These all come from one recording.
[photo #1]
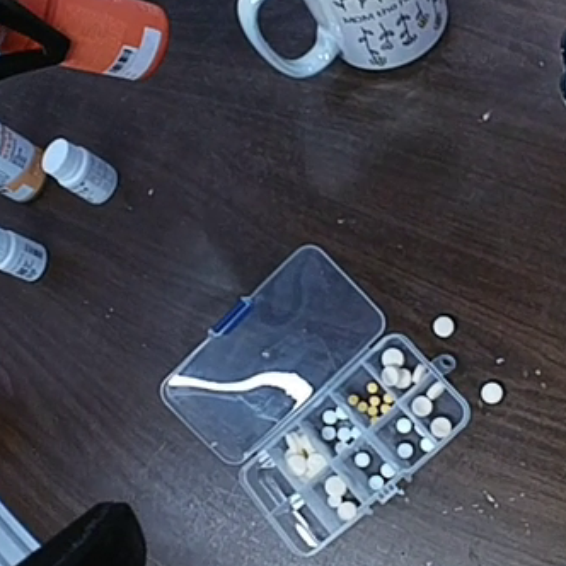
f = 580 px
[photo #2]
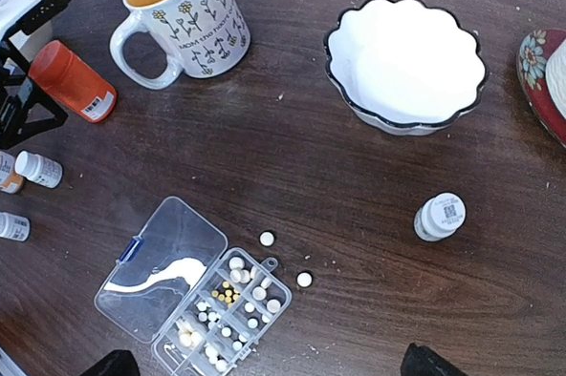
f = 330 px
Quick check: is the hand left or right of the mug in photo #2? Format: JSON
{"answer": "right"}
